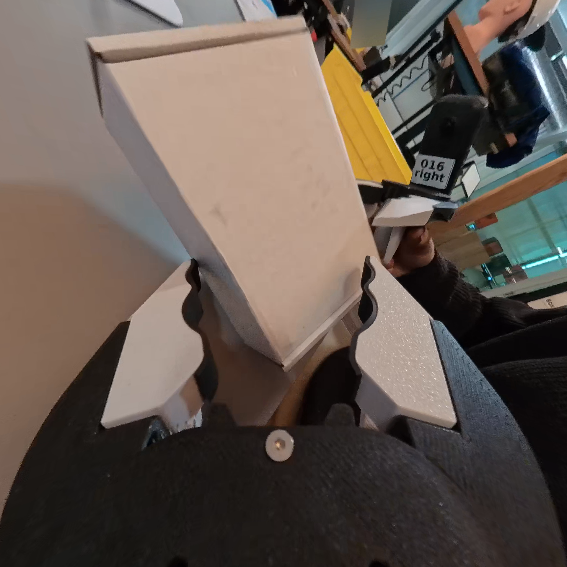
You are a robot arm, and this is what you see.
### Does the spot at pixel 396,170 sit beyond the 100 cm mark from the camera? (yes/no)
no

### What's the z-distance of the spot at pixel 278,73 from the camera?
11.4 cm

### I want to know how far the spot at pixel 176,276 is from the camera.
11.2 cm

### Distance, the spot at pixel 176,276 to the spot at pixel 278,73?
10.9 cm

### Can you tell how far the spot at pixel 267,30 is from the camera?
10.9 cm

